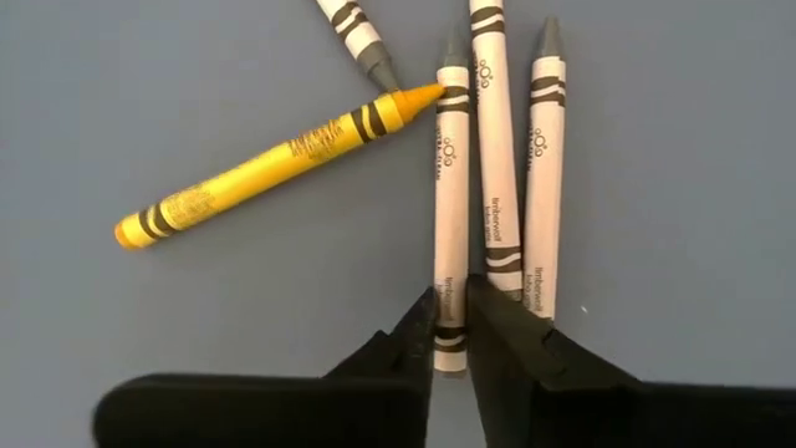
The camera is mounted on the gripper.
The longest side of the yellow crayon is approximately ninety-five millimetres.
